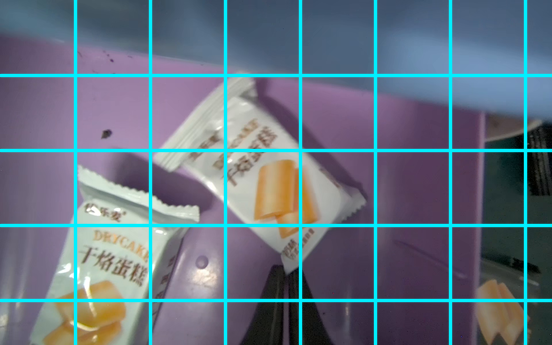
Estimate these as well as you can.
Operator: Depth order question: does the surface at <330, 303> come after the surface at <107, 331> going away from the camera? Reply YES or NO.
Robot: YES.
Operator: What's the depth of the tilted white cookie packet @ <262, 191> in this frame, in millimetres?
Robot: Roughly 97 mm.
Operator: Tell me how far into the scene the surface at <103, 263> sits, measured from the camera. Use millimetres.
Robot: That's 86 mm.
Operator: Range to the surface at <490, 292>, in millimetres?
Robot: About 104 mm.
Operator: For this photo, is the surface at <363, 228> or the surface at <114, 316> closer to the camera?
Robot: The surface at <114, 316> is nearer the lens.
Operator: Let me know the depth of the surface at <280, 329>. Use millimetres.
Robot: Roughly 64 mm from the viewpoint.
